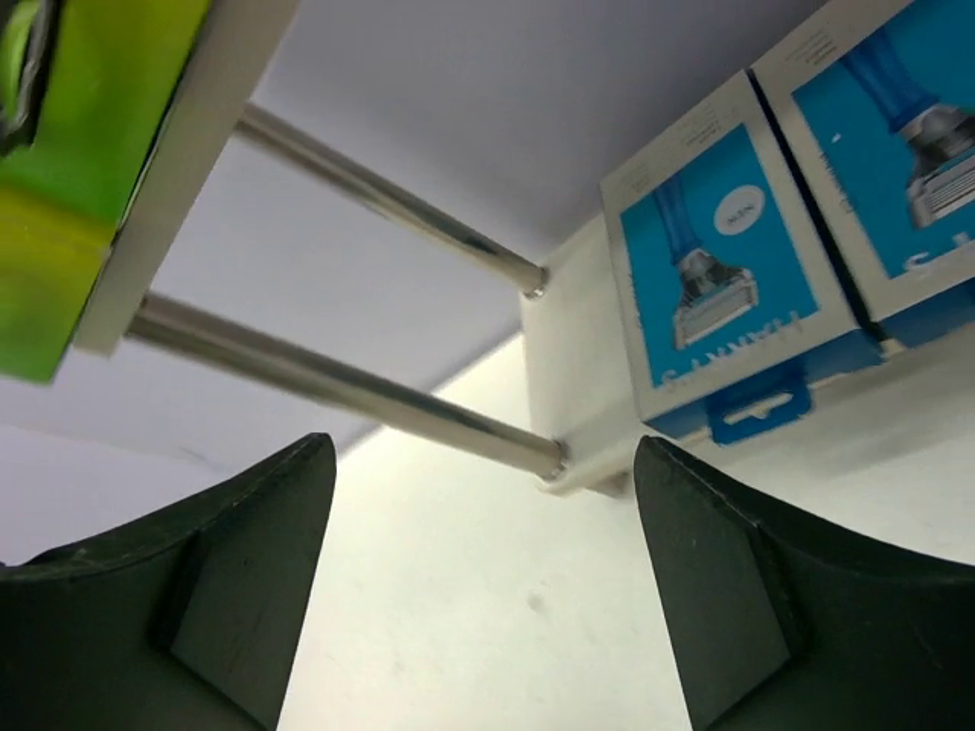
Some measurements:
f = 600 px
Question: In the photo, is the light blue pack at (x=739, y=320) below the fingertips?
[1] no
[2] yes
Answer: [1] no

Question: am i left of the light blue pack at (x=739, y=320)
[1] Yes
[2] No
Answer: [1] Yes

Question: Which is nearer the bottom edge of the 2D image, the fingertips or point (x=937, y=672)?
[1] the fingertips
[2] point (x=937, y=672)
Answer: [2] point (x=937, y=672)

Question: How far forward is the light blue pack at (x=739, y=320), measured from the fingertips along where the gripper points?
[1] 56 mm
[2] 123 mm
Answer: [2] 123 mm

